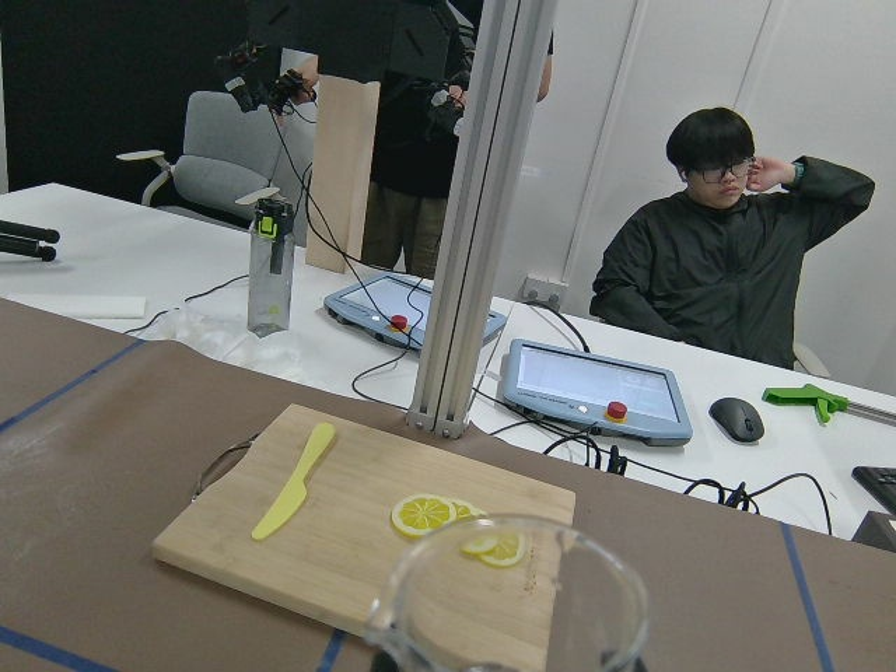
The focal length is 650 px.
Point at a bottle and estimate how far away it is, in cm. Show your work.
Pixel: (272, 255)
Edges: (270, 332), (273, 199)
Span in pixels = √((273 - 270)² + (332 - 199)²) = 133 px
Actual span ≈ 22.3 cm
Depth = focal length × actual span / span in pixels = 650 × 22.3 / 133 = 109.0 cm
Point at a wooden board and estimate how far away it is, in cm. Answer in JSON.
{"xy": [322, 567], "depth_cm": 53.4}
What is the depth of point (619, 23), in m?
2.251
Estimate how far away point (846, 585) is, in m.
0.645
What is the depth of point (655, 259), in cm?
174.2
